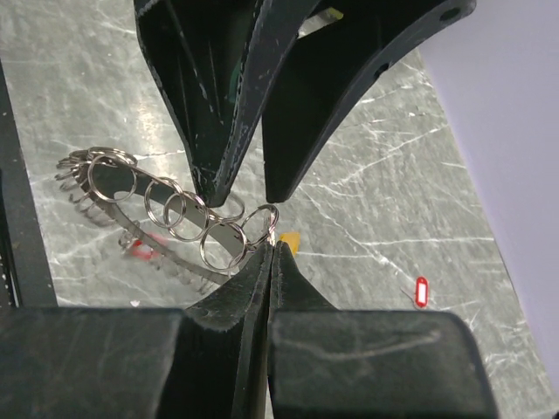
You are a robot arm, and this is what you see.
> How much distance separates the camera from the surface at (413, 298)? Give it in metres. A rough figure will do. Digits only.
0.55
> What's the range from the camera to the surface at (393, 51)? Give it in metres. A rough figure will do. Digits only.
0.14
> Work out how far the surface at (124, 119) is from the camera's viewpoint. Give it in metres. A rough figure will do. Digits only.
0.44
> Looking at this photo, what's the depth of the surface at (398, 188)? Give it in metres. A rough figure will do. Digits only.
0.60
> How much distance separates the camera from the surface at (498, 72)? Give it in metres. A rough figure will do. Digits only.
0.60
